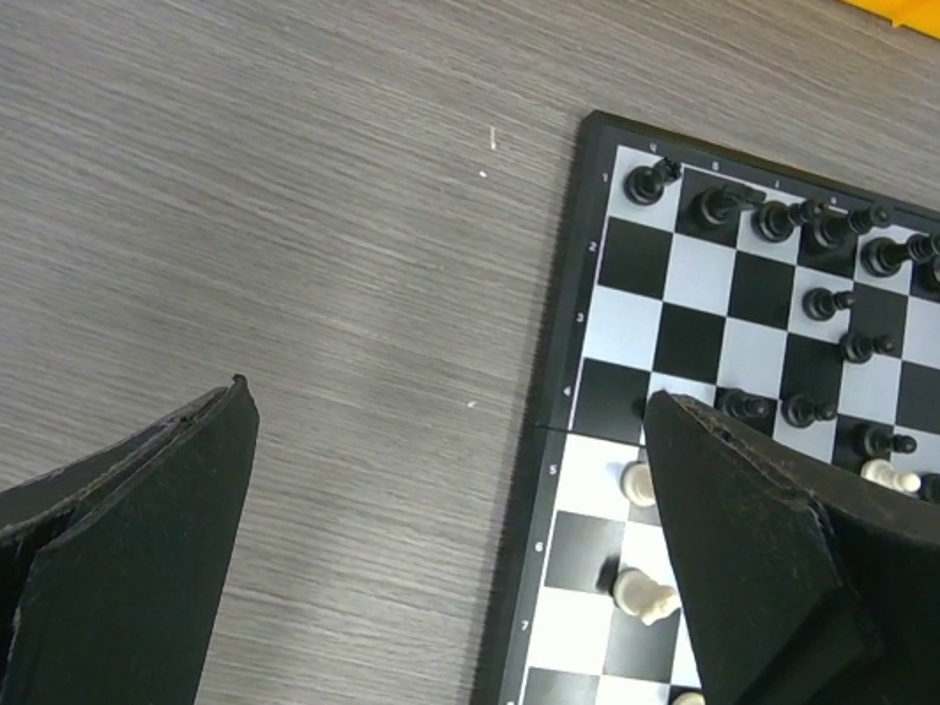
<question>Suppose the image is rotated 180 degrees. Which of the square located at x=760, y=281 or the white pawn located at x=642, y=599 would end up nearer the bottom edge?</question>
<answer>The square.</answer>
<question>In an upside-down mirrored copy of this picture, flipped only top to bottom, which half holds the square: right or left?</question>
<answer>Right.</answer>
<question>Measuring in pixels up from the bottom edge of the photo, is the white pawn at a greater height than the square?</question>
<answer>No.</answer>
